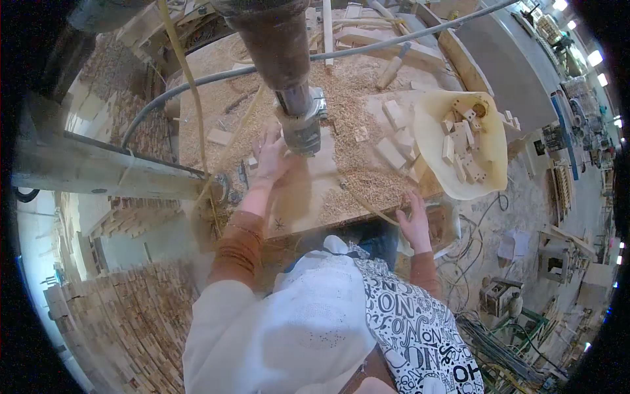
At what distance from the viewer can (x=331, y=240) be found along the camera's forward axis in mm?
532

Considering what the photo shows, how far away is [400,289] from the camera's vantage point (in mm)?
250

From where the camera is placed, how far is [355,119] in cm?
55.6

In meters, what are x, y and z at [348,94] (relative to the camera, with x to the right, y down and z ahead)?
(0.086, -0.300, 0.568)

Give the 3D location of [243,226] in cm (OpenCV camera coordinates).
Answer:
(-16.2, 7.2, 39.9)

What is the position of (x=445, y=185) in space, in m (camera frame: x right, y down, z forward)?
(0.352, -0.019, 0.493)

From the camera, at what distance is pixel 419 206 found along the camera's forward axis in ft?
1.560

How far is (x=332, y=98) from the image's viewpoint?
1.823ft

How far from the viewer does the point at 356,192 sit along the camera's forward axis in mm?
544

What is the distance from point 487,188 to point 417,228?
410mm

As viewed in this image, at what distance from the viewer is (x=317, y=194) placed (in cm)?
55.4

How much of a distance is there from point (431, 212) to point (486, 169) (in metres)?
0.496

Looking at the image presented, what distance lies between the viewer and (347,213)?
547 mm

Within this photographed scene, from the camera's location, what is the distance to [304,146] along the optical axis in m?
0.340

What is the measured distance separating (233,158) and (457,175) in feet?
2.323

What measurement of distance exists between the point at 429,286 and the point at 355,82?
1.590m

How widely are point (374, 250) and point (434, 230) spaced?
585 mm

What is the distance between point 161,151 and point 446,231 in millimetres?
2128
